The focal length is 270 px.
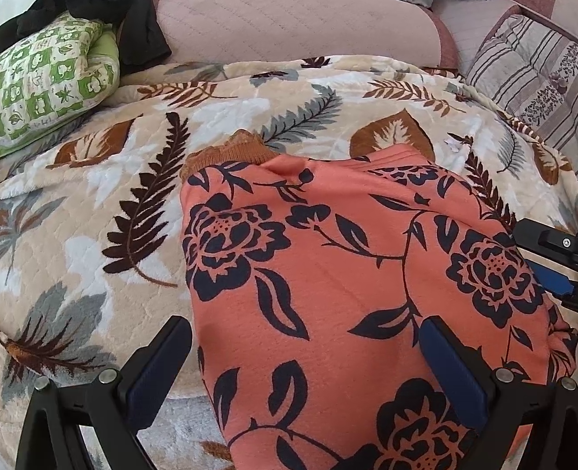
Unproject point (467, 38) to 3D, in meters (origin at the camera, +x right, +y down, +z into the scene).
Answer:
(0.477, -0.546, 0.470)

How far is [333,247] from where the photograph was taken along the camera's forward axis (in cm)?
13.6

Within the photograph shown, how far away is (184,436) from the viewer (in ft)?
0.37

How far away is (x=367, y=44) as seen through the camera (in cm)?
43.5

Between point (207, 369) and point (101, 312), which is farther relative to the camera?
point (101, 312)

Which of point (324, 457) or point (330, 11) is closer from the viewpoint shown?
point (324, 457)

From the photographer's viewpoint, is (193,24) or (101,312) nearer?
(101,312)

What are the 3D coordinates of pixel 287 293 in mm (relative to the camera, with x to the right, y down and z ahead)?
(-1, 26, 118)

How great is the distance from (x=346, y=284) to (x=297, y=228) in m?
0.04

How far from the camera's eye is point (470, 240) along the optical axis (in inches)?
5.56

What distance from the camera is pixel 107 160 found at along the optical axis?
10.06 inches

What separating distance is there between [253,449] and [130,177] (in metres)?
0.27

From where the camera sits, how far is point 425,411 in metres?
0.08

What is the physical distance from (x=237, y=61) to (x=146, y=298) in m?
0.43

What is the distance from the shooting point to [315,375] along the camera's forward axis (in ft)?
0.31

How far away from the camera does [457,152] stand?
0.31 meters

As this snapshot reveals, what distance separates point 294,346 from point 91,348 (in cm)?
15.1

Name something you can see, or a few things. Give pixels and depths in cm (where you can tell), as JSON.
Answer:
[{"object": "green checked pillow", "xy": [27, 87]}, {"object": "black cloth", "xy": [97, 7]}, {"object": "orange garment", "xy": [340, 290], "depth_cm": 11.8}, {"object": "pink bolster", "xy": [295, 25], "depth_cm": 39.2}, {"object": "leaf-patterned blanket", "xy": [84, 211], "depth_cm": 21.4}]
